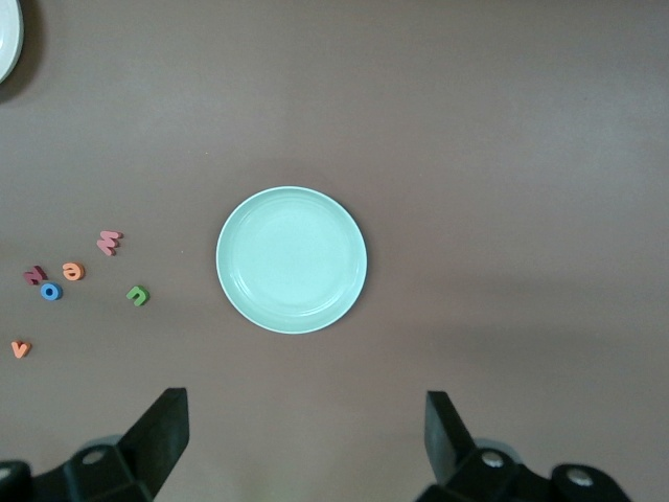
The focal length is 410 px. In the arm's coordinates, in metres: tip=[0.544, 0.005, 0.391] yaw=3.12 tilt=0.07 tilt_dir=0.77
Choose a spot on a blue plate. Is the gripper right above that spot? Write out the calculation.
Blue plate: pixel (291, 255)
Going straight down, the gripper lands at: (340, 250)
Error right in the picture ≈ -0.066 m
Error up in the picture ≈ -0.008 m
Picture right, in the arm's axes = (cos(yaw), sin(yaw)) = (cos(3.12), sin(3.12)) = (-1.000, 0.022)
Picture up, in the arm's axes = (-sin(yaw), cos(yaw)) = (-0.022, -1.000)
Move = error right × picture right + error up × picture up = -0.066 × (-1.000, 0.022) + (-0.008) × (-0.022, -1.000) = (0.066, 0.007) m
New position = tip + move = (0.544, 0.005) + (0.066, 0.007) = (0.610, 0.012) m
Length of the move = √(0.066² + 0.007²) = 0.066 m
Lined up (within 0.02 m)? 0.066 ≥ 0.02, so no
